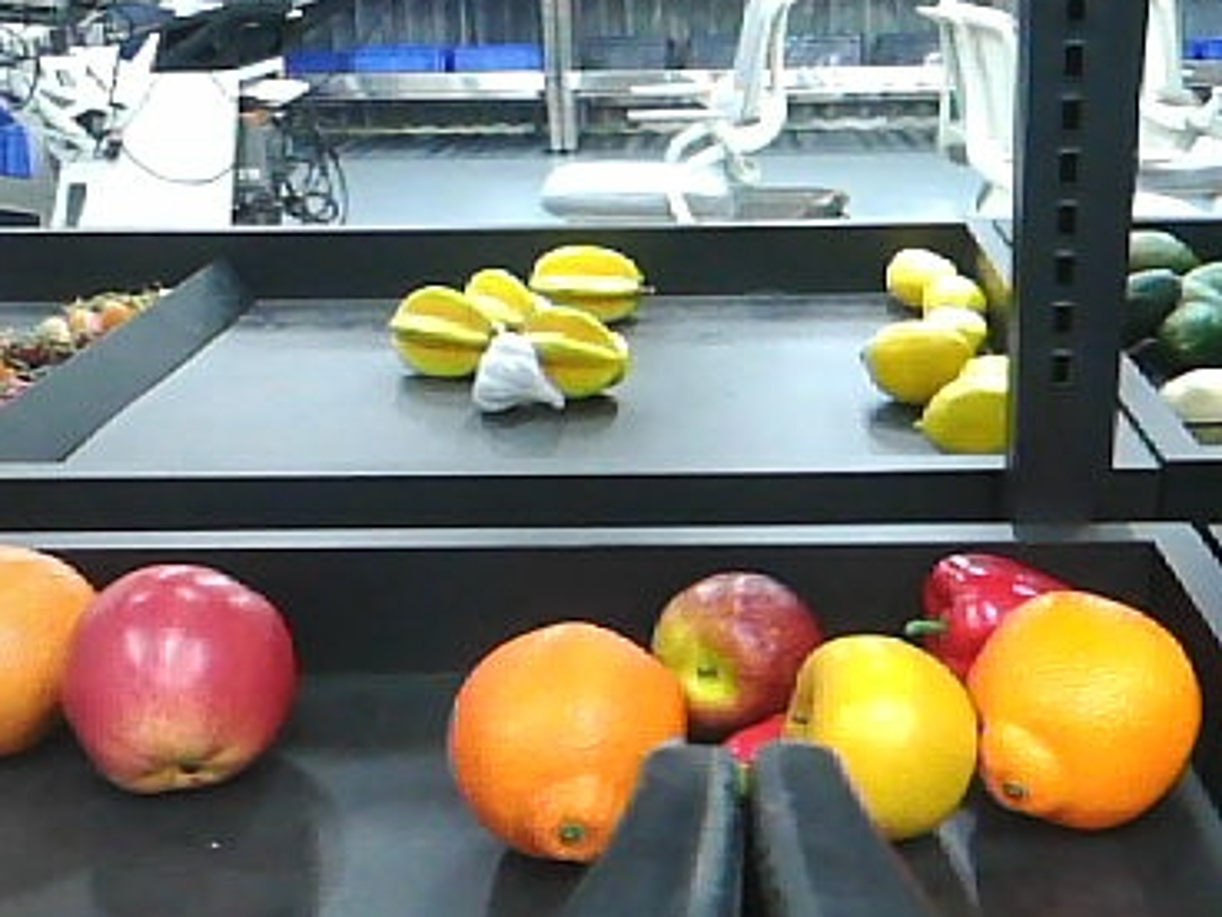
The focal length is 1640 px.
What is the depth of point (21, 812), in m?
0.707
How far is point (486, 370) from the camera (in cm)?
123.1
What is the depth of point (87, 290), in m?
1.607
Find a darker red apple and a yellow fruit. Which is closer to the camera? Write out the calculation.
Darker red apple: pixel (180, 666), depth ≈ 68.5 cm
Yellow fruit: pixel (436, 327), depth ≈ 132.1 cm
Comparison: 68.5 < 132.1
Answer: darker red apple
